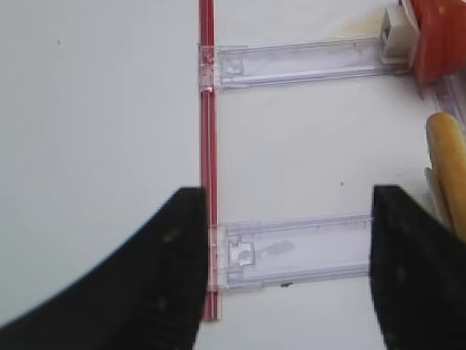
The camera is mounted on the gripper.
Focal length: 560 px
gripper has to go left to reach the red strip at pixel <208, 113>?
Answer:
yes
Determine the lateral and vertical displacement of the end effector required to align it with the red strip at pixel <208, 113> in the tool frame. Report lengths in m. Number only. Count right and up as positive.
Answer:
-0.053, -0.082
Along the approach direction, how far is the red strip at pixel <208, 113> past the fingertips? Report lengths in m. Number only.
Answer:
0.255
